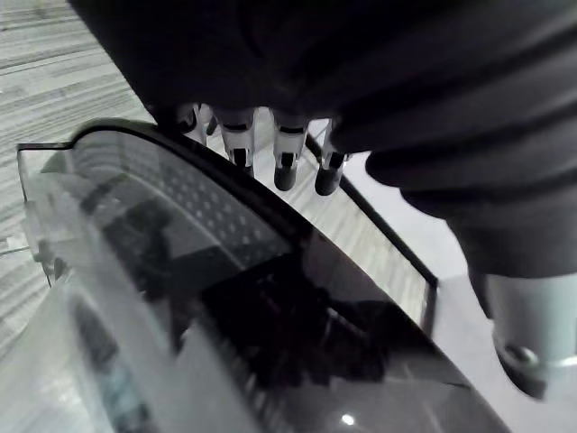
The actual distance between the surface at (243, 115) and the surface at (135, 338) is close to 8.1 centimetres.
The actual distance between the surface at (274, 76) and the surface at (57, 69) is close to 87.0 centimetres.
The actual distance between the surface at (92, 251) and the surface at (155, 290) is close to 4.0 centimetres.
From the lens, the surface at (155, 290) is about 8.1 centimetres away.
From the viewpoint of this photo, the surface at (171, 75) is 6.4 centimetres away.
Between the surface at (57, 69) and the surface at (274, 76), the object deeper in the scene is the surface at (57, 69).
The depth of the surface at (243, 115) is 10.1 centimetres.
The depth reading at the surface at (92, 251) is 10.0 centimetres.
